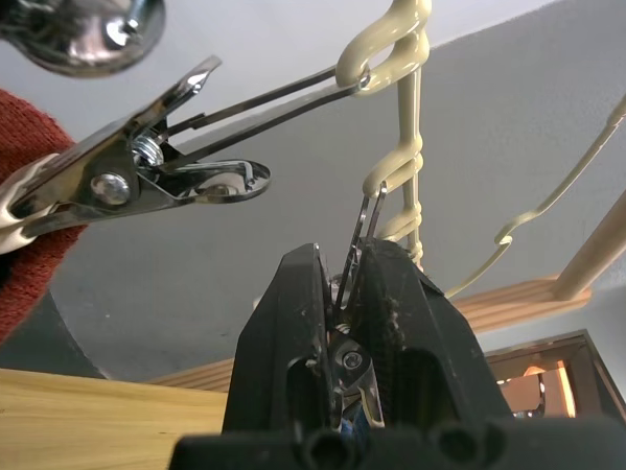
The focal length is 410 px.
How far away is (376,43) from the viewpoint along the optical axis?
0.079m

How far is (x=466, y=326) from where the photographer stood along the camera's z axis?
0.231 feet

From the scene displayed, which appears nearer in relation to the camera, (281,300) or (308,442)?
(308,442)

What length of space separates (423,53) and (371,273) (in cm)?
4.7

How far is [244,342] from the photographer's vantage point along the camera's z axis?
2.74 inches

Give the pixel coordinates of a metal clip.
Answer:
(365,218)

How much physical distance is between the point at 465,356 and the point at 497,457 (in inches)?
0.75

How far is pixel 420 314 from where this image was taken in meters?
0.068

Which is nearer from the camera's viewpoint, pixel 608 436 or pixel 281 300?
pixel 608 436

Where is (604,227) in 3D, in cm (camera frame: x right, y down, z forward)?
(24.1, -0.7, 33.6)

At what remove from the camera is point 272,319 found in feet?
0.241

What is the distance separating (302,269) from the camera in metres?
0.085

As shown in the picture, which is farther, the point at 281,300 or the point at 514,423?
the point at 281,300

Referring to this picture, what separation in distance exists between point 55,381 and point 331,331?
298mm

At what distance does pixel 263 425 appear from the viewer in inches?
2.46

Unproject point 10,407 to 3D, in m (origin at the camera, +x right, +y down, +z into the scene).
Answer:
(-0.197, 0.113, 0.263)

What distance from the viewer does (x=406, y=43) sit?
8.3 cm
